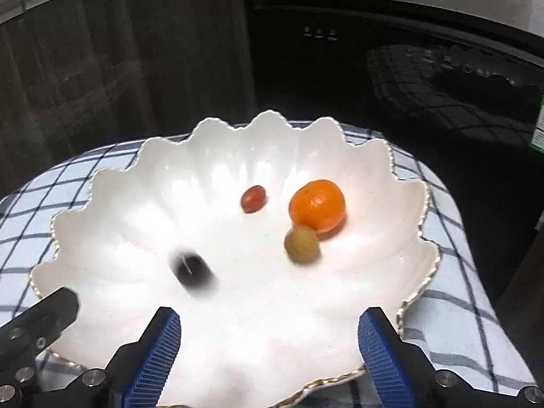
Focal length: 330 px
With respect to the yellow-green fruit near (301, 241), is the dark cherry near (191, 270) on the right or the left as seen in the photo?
left
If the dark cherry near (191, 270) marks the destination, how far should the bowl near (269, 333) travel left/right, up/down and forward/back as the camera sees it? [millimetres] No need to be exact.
62 millimetres left; 35 millimetres up; 48 millimetres forward
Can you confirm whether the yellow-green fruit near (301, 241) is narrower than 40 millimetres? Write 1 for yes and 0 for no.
1
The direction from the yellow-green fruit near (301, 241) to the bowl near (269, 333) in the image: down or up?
down
